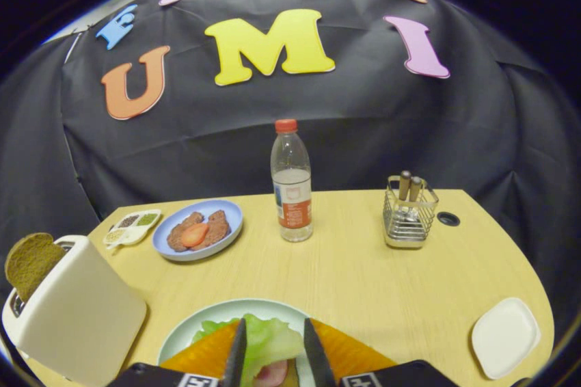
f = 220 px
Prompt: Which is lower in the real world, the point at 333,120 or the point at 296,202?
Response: The point at 296,202

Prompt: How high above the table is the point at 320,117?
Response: Approximately 216 millimetres

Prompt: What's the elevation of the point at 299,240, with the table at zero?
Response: Approximately 0 millimetres

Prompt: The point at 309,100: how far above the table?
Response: Approximately 279 millimetres

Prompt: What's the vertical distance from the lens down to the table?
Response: Approximately 264 millimetres

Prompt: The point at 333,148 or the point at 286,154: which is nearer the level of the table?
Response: The point at 333,148

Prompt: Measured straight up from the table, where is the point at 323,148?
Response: Approximately 108 millimetres

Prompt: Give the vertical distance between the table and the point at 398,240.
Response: Approximately 17 millimetres

